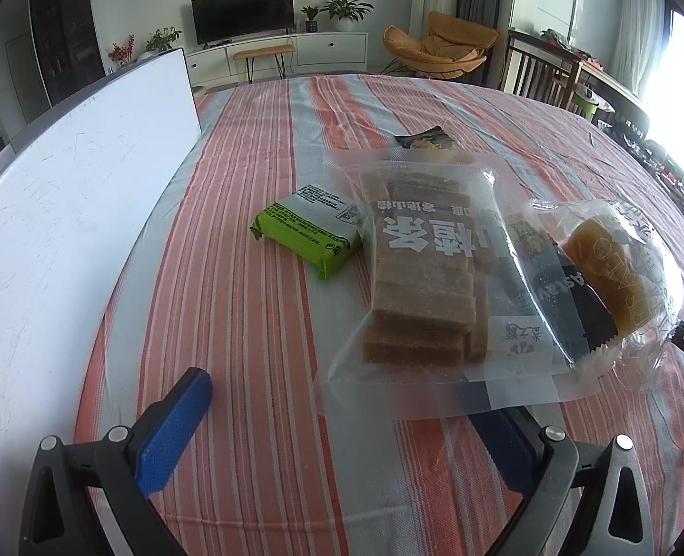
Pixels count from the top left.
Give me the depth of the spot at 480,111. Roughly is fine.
310 millimetres
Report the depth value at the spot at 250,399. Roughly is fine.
105 millimetres
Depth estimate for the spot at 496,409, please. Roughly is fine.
79 millimetres
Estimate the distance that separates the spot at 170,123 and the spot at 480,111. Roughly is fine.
358 millimetres
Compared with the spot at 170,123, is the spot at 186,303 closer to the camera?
yep
